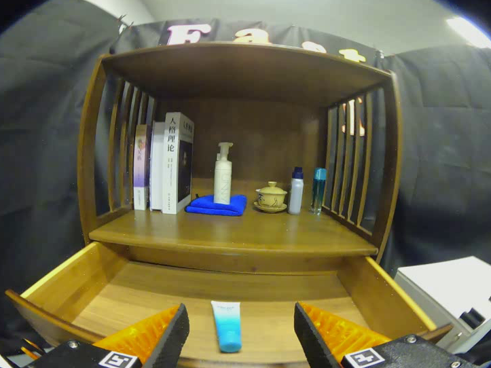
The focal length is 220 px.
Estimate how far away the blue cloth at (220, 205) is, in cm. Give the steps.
Real size: about 13.3 cm
Edge pixels: (189, 205), (245, 205)
Apparent size = 245 - 189 = 56 px
Depth = focal length * real size / apparent size = 220 * 13.3 / 56 = 52.2 cm
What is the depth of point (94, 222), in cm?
33.9
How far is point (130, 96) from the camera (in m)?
0.389
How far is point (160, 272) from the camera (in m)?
0.410
